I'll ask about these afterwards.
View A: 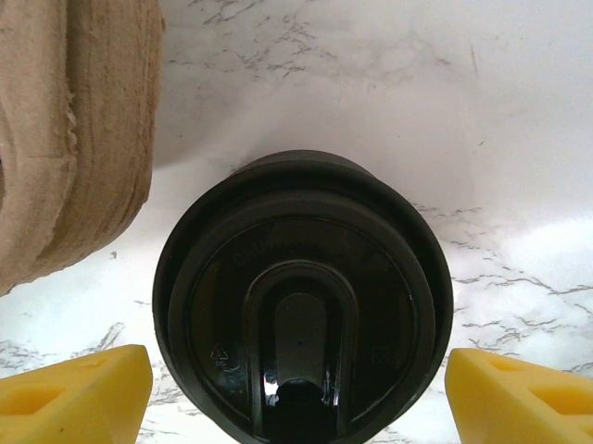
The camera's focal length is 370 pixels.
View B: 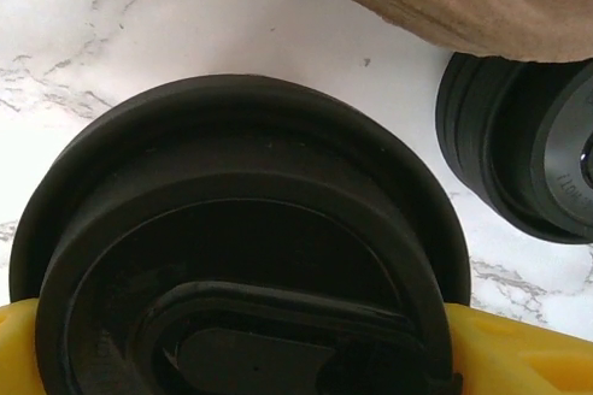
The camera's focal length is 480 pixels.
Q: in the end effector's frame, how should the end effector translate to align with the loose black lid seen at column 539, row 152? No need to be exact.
Right: 4 in, up: 0 in.
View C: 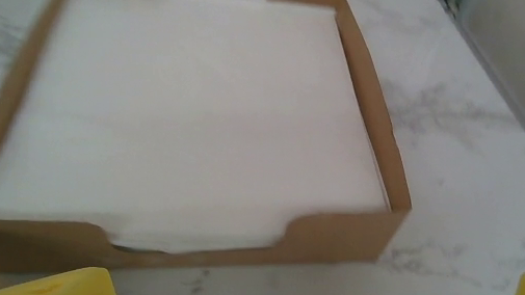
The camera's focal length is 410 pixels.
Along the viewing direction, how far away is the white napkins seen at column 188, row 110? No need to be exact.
10 in.
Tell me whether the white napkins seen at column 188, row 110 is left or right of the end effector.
Left.
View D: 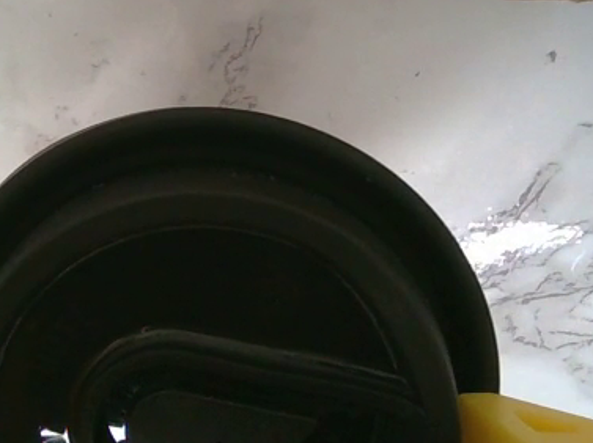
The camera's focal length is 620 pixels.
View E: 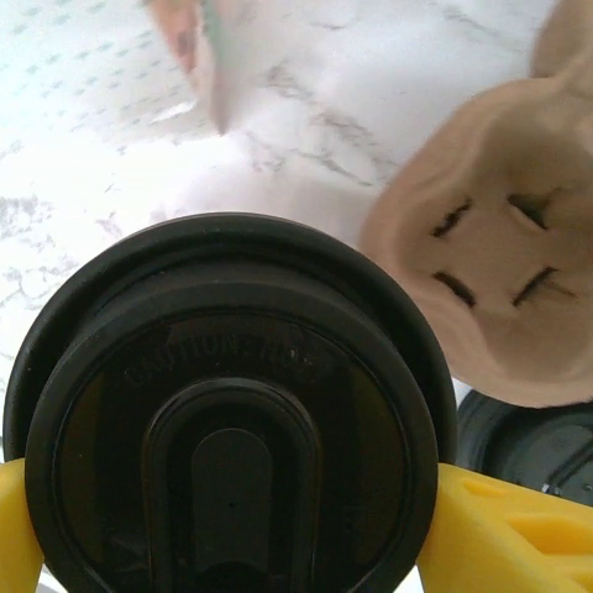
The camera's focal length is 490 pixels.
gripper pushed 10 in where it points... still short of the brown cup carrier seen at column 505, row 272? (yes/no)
No.
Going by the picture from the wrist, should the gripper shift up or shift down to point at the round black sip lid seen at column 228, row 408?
Up.
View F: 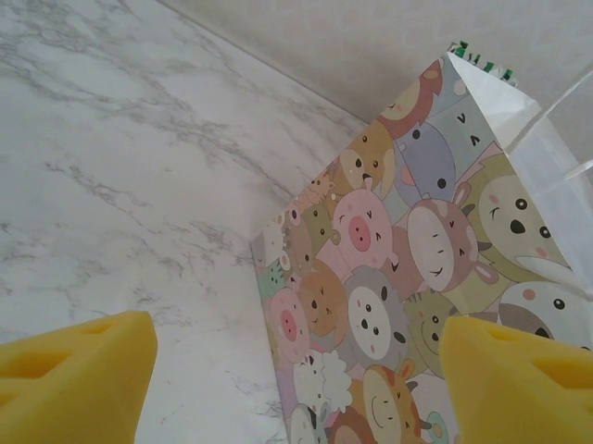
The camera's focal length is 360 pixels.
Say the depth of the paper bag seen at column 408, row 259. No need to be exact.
9 in.
